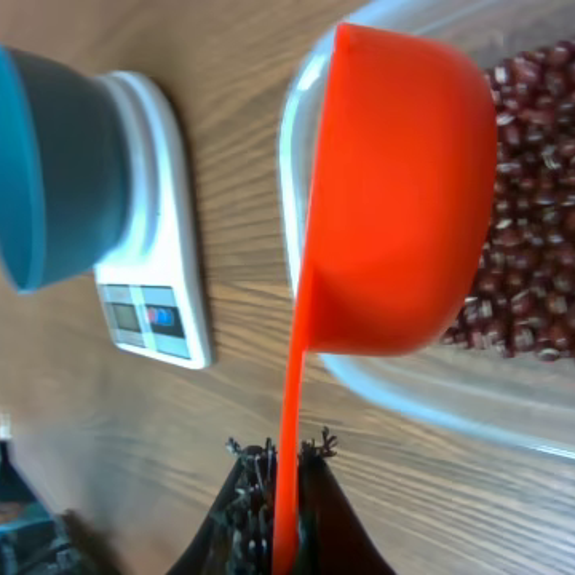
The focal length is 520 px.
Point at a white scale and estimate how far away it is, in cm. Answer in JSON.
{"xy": [147, 270], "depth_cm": 38.6}
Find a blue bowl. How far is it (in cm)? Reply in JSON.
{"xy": [48, 142], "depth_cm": 29.1}
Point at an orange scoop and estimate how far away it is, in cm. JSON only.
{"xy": [406, 142], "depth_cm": 9.3}
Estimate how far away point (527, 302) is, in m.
0.15
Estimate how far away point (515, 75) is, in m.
0.15
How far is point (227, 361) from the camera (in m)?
0.36
